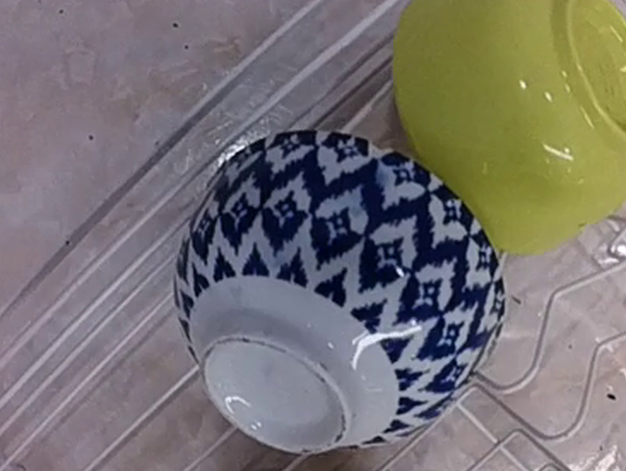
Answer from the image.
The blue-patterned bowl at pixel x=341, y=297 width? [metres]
The blue-patterned bowl at pixel x=341, y=297: about 0.097 m.
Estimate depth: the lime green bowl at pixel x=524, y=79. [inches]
6.8 in from the camera.
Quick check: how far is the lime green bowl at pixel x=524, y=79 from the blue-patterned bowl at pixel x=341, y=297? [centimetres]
Somewhere around 8.3 cm.
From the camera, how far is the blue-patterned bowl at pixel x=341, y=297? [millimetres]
Roughly 158 mm from the viewpoint.
